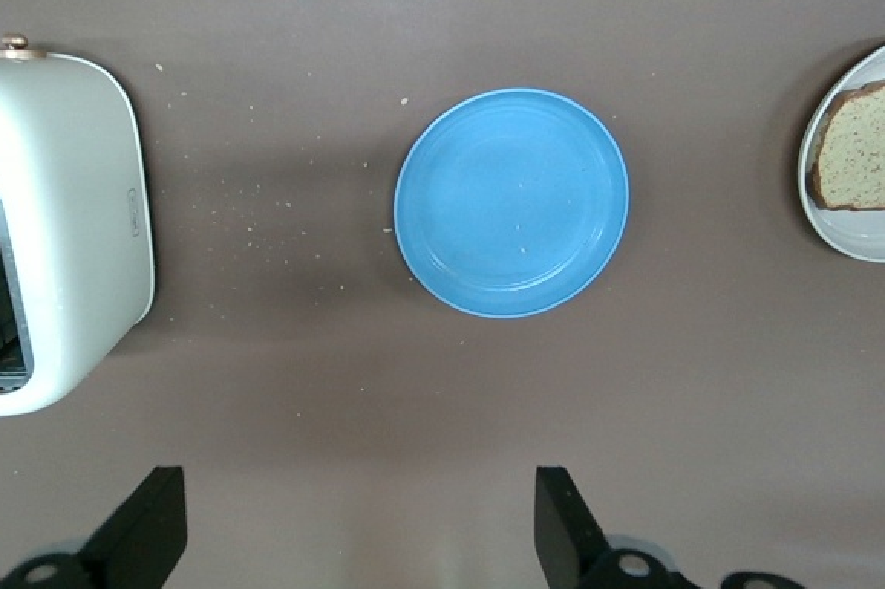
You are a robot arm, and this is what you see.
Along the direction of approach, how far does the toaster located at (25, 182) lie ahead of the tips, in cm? 17.8
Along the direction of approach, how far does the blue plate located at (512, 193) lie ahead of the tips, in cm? 35.7
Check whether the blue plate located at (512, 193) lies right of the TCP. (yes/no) Yes.
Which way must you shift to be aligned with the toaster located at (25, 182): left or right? left
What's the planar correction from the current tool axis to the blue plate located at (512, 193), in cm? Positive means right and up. (10.6, 8.4)
